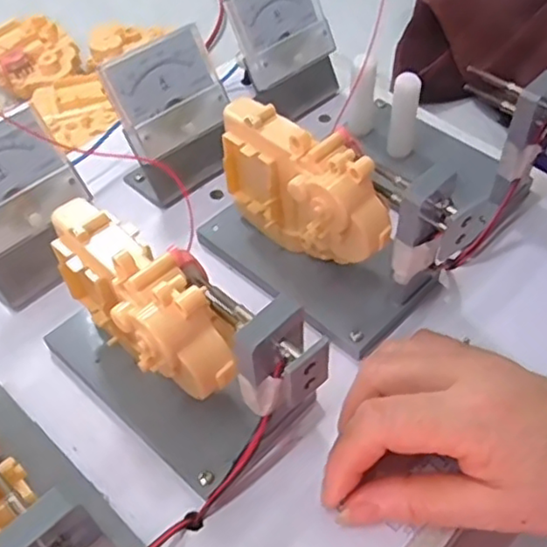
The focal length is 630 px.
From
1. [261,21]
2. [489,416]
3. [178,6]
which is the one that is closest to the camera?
[489,416]

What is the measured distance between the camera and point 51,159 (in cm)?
33.8

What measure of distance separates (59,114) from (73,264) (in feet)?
0.927

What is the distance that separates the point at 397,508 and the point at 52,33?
0.511 meters

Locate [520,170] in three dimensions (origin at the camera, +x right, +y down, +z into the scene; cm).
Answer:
(13.5, -5.6, 34.2)

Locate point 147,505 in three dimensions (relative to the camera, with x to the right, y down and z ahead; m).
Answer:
(-0.054, 0.099, 0.270)

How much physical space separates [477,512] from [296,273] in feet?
0.501

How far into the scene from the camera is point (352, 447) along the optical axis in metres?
0.245

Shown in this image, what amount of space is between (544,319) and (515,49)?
0.306 metres

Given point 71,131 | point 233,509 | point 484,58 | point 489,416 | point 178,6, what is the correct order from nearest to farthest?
point 489,416, point 233,509, point 71,131, point 484,58, point 178,6

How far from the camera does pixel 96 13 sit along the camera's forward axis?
2.157 ft

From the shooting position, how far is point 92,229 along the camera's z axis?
0.875ft

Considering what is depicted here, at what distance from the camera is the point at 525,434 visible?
22.7 cm

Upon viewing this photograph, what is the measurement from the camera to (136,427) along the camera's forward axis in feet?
0.958

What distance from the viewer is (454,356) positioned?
0.264m

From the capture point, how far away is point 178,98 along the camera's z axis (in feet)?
1.227

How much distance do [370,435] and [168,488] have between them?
0.094 metres

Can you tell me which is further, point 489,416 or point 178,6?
point 178,6

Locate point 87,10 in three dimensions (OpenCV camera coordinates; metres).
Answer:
(-0.183, -0.261, 0.660)

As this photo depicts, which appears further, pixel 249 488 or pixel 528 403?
pixel 249 488

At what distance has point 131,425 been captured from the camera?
0.292 m

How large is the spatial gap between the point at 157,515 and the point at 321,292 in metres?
0.134
